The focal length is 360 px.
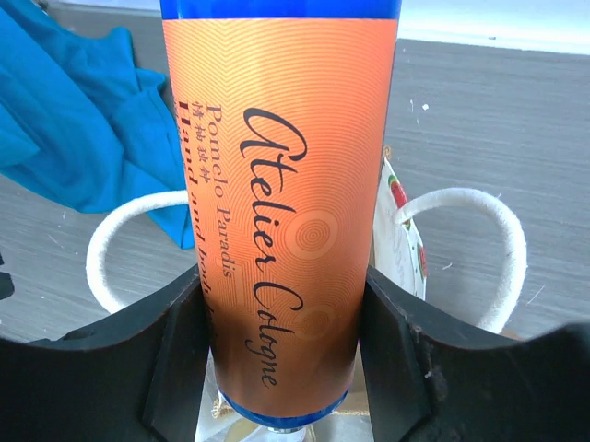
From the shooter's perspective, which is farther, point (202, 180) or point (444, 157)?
point (444, 157)

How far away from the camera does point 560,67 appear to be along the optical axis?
0.45 m

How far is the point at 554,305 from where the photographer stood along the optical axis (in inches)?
14.79

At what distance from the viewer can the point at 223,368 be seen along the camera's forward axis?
124 mm

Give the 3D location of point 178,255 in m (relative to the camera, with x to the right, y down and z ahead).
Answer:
(-0.146, 0.040, 0.473)

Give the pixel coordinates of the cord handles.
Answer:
(460, 193)

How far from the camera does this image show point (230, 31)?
69 mm

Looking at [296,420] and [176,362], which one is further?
[296,420]

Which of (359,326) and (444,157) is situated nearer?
(359,326)

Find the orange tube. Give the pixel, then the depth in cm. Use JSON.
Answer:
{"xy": [281, 184], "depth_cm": 8.3}

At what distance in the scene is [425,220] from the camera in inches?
16.78

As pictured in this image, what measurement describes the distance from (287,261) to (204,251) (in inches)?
1.01

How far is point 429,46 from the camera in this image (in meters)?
0.49

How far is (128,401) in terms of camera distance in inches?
2.71

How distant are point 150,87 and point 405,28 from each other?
38.2 cm

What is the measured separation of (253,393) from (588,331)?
4.13 inches

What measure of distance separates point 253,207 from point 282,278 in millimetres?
21

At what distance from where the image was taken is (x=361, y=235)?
3.95 inches

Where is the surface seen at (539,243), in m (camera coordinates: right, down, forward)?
(0.275, 0.020, 0.395)
